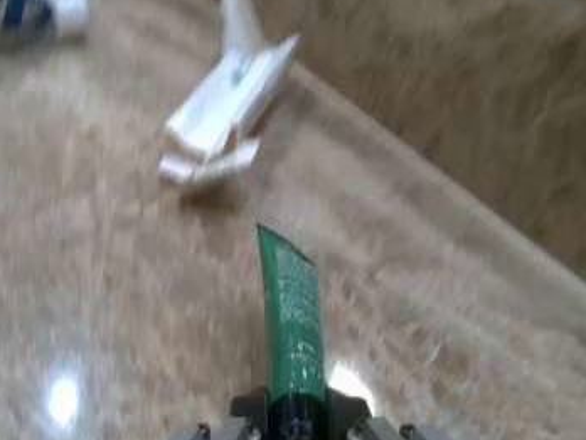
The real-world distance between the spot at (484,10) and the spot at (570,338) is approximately 17.0 centimetres.
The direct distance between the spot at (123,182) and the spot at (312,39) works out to 21.4 centimetres.
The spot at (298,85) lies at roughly 47.6 centimetres from the camera.
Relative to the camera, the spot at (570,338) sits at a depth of 33.2 centimetres.
